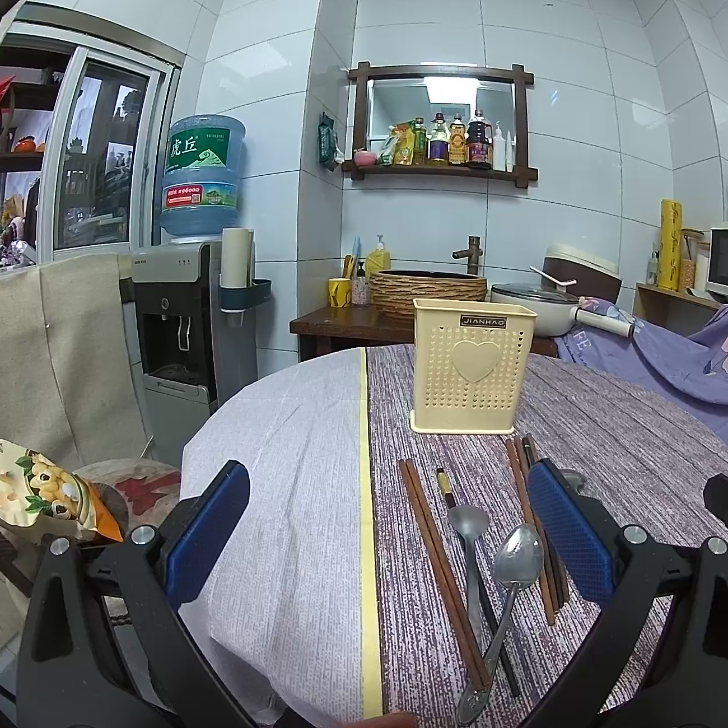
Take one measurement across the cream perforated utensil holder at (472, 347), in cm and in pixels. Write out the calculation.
True size ≈ 13.3 cm
Edge pixels: (414, 365), (525, 368)
Size in pixels = sqrt((525 - 414)^2 + (368 - 365)^2) = 111 px
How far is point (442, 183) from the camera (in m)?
1.238
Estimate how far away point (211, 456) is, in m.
0.338
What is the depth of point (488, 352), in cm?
38.1
